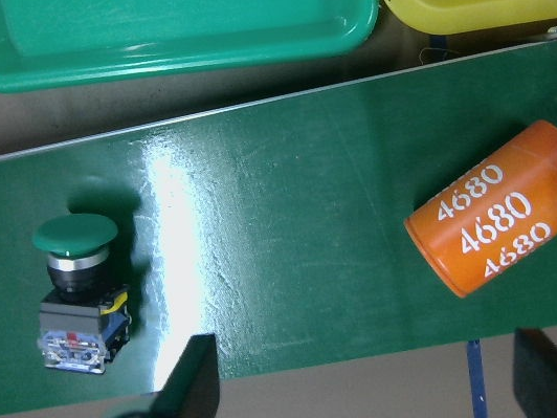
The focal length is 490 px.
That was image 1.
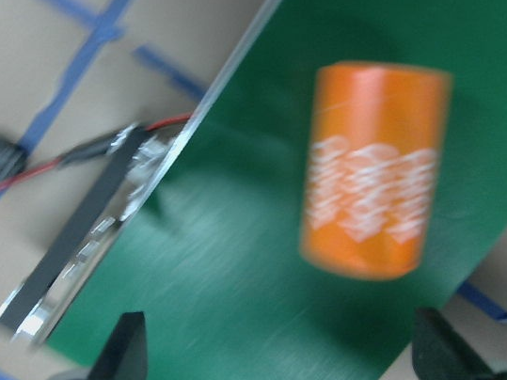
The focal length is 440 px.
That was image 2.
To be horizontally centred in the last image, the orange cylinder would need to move left.
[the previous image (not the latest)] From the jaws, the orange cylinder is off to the right as seen in the photo.
